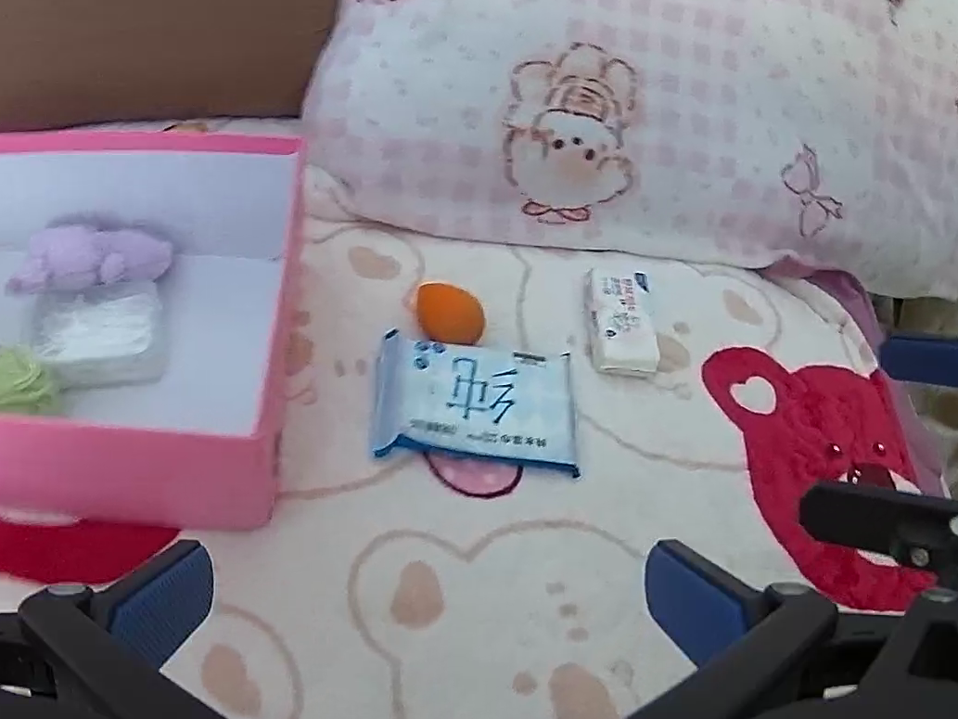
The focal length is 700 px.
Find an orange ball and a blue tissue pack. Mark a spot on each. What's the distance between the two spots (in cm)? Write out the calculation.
Orange ball: pixel (450, 311), depth: about 43.5 cm
Blue tissue pack: pixel (476, 408), depth: about 41.3 cm
Gap in the image plane: about 6.2 cm
Depth gap = 43.5 - 41.3 = 2.2 cm
Total distance = sqrt(gap in the image plane^2 + depth gap^2) = sqrt(6.2^2 + 2.2^2) = 6.6 cm
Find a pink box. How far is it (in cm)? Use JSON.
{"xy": [44, 455], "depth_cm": 29.1}
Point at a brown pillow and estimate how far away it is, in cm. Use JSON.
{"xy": [44, 0], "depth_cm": 42.0}
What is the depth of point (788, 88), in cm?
46.9
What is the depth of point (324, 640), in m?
0.34
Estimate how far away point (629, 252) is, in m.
0.52
